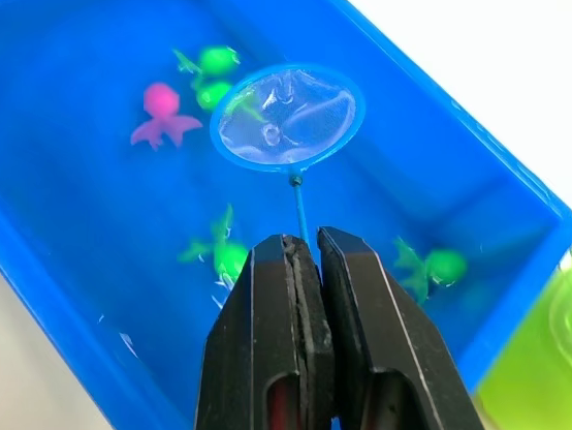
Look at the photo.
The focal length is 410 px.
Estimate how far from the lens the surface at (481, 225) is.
0.207 m
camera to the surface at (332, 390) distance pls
0.062 m
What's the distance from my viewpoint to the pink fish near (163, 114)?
0.212 m
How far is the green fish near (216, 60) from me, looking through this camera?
0.229 m
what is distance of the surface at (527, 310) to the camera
0.157 m
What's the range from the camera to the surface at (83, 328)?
0.117 m
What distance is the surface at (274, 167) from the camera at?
0.180 m
